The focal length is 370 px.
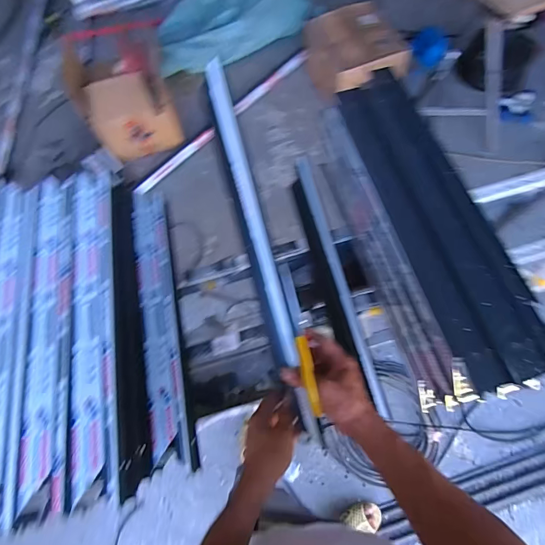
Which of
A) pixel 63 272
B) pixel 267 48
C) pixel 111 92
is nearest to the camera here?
pixel 63 272

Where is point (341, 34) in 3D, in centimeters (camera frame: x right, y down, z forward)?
(35.2, -121.4, 189.5)

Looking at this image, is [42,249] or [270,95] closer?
[42,249]

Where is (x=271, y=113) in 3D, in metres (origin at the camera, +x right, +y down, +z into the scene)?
(-0.007, -0.850, 1.986)

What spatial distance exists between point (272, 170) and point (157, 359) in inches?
54.78

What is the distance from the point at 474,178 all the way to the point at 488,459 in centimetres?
125.1

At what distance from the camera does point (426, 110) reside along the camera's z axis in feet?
5.908

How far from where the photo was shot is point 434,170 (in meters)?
0.635

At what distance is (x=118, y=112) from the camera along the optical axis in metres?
1.728

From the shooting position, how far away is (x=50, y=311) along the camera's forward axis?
613 millimetres

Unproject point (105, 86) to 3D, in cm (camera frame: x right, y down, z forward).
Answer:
(-72.3, -80.4, 161.1)

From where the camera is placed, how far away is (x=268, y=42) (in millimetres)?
2092

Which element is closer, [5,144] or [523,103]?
[523,103]

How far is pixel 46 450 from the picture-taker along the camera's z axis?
526 mm

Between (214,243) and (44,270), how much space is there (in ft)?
3.630

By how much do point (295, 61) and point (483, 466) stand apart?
6.736 ft

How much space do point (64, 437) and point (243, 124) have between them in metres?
1.747

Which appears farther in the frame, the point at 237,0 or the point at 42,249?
the point at 237,0

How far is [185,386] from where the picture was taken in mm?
667

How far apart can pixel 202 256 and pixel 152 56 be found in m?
1.003

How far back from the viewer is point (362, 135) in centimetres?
67.1

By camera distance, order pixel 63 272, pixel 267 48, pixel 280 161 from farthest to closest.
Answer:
pixel 267 48
pixel 280 161
pixel 63 272

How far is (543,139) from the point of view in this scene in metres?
1.764
